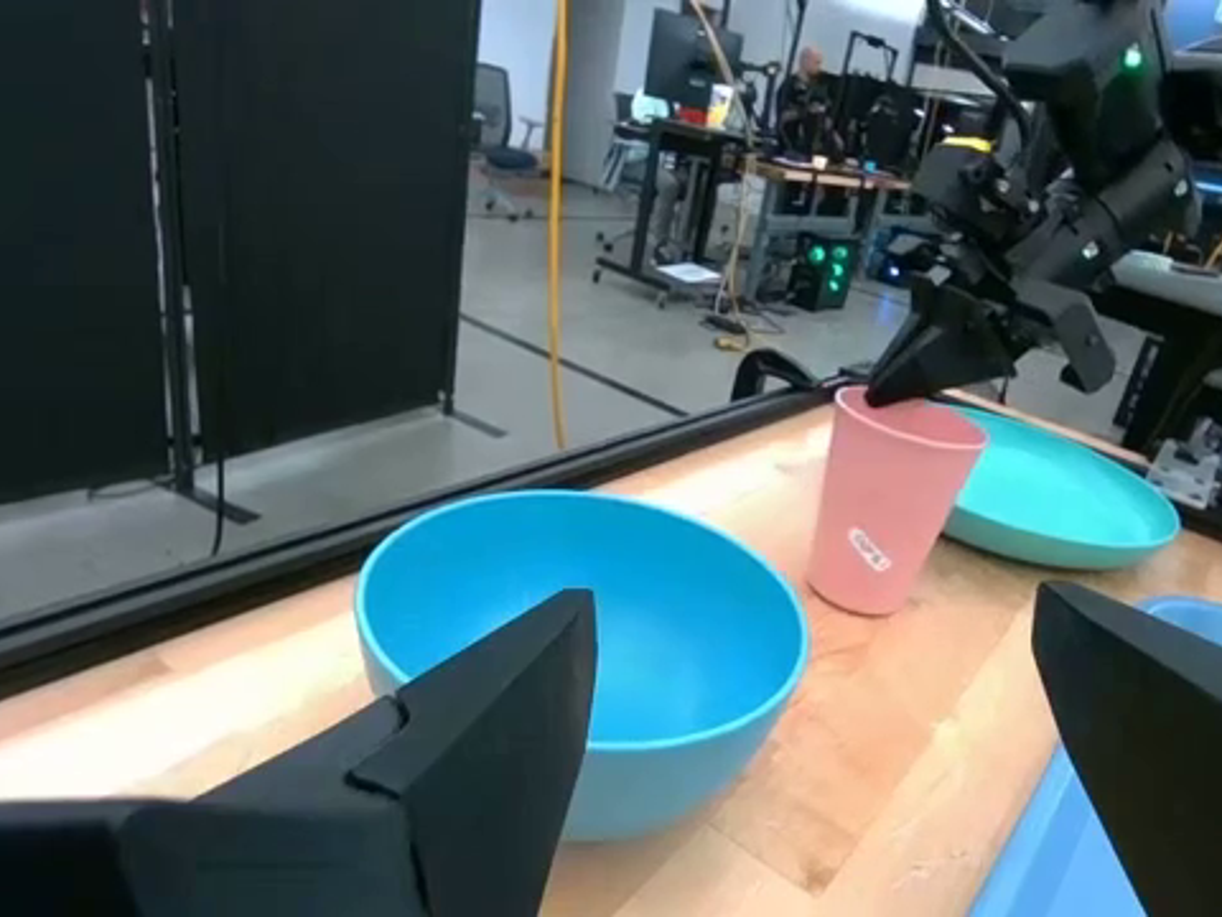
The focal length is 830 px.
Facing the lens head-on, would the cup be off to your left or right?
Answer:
Left.
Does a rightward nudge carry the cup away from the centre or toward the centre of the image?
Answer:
Away from the centre.
